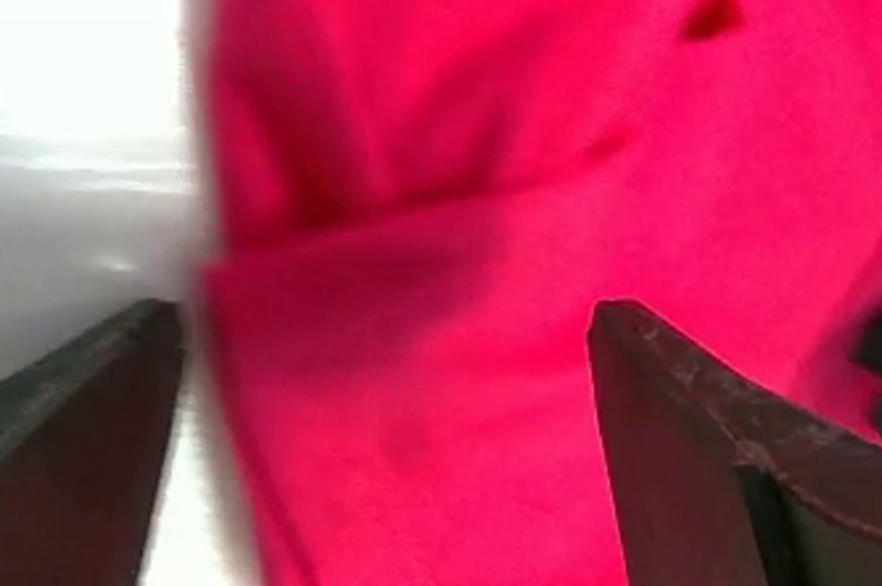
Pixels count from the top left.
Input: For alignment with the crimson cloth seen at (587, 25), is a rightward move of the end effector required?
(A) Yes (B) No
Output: A
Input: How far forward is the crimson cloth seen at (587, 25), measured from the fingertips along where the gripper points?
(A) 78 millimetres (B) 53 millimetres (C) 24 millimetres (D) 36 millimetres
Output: B
